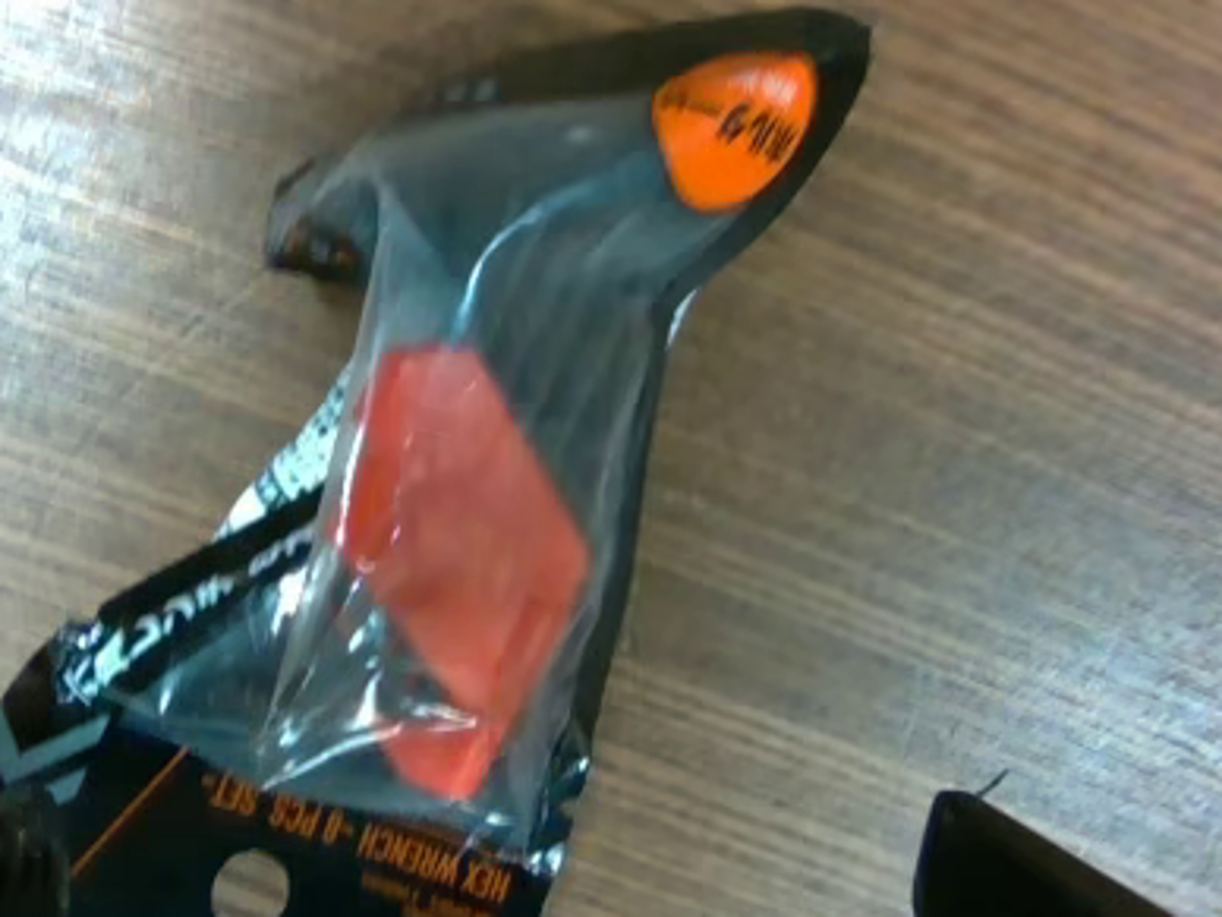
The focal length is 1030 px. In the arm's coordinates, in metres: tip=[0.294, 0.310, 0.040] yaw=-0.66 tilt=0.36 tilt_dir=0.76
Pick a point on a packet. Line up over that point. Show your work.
Packet: at (316, 707)
Spot straight below the gripper: (478, 743)
Offset right in the image ≈ -0.019 m
Offset up in the image ≈ 0.004 m
Image right, in the arm's axes = (cos(yaw), sin(yaw)) = (cos(-0.66), sin(-0.66)) = (0.790, -0.613)
Image up, in the arm's axes = (-sin(yaw), cos(yaw)) = (0.613, 0.790)
Move = offset right × image right + offset up × image up = -0.019 × (0.790, -0.613) + 0.004 × (0.613, 0.790) = (-0.013, 0.015) m
Goal = tip + move = (0.294, 0.310) + (-0.013, 0.015) = (0.281, 0.325) m
Length of the move = √((-0.013)² + 0.015²) = 0.01985 m
Already lined up (within 0.02 m)? 0.01985 < 0.02, so yes
